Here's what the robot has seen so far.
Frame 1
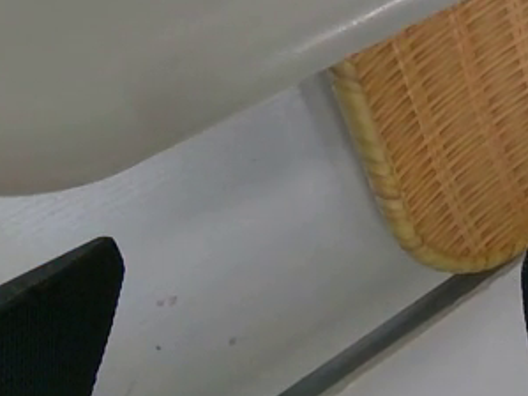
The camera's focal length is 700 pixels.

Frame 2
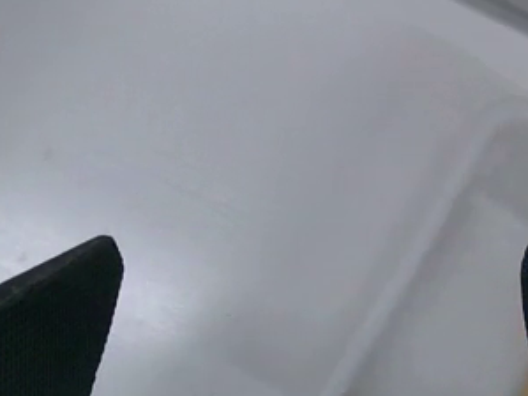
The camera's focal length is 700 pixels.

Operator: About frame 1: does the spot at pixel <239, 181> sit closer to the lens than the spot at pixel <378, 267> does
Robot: yes
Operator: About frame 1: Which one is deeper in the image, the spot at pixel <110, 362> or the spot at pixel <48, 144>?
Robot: spot at pixel <110, 362>
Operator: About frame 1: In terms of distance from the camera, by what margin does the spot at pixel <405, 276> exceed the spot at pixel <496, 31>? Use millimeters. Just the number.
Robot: 46
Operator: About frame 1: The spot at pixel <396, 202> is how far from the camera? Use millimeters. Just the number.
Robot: 295
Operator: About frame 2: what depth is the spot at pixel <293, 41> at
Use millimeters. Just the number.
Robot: 599
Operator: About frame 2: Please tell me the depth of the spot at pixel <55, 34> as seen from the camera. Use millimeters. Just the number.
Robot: 585
